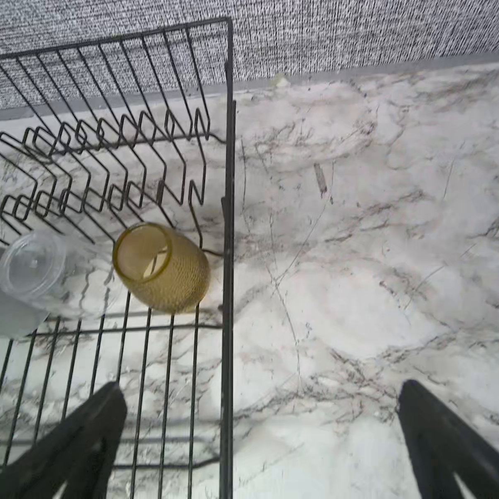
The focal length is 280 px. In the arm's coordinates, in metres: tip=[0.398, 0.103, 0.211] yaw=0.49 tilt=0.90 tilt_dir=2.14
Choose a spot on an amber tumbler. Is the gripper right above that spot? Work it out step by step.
Amber tumbler: at (161, 267)
Where the gripper would land: (284, 387)
Offset right in the image ≈ -0.089 m
Offset up in the image ≈ 0.080 m
Image right, in the arm's axes = (cos(yaw), sin(yaw)) = (cos(0.49), sin(0.49)) = (0.882, 0.471)
Image up, in the arm's axes = (-sin(yaw), cos(yaw)) = (-0.471, 0.882)
Move = offset right × image right + offset up × image up = -0.089 × (0.882, 0.471) + 0.080 × (-0.471, 0.882) = (-0.116, 0.029) m
New position = tip + move = (0.398, 0.103) + (-0.116, 0.029) = (0.282, 0.132) m
Distance to move = √((-0.116)² + 0.029²) = 0.120 m
Lined up (within 0.02 m)? 0.120 ≥ 0.02, so no
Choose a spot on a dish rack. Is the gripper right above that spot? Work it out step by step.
Dish rack: at (114, 154)
Where the gripper would land: (284, 387)
Offset right in the image ≈ -0.240 m
Offset up in the image ≈ 0.285 m
Image right, in the arm's axes = (cos(yaw), sin(yaw)) = (cos(0.49), sin(0.49)) = (0.882, 0.471)
Image up, in the arm's axes = (-sin(yaw), cos(yaw)) = (-0.471, 0.882)
Move = offset right × image right + offset up × image up = -0.240 × (0.882, 0.471) + 0.285 × (-0.471, 0.882) = (-0.346, 0.138) m
New position = tip + move = (0.398, 0.103) + (-0.346, 0.138) = (0.052, 0.241) m
Distance to move = √((-0.346)² + 0.138²) = 0.373 m
Lined up (within 0.02 m)? 0.373 ≥ 0.02, so no
